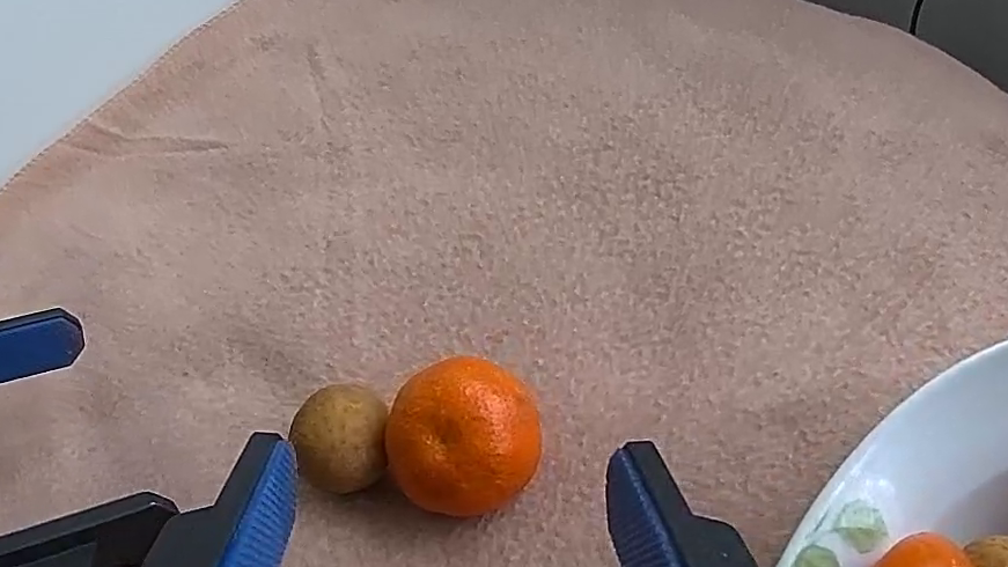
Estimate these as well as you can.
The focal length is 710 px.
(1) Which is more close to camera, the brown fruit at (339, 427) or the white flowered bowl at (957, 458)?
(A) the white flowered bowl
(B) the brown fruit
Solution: (A) the white flowered bowl
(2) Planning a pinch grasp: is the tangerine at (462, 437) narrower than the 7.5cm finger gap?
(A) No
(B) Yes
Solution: (B) Yes
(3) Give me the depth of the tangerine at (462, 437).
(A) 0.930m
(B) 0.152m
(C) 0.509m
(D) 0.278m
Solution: (B) 0.152m
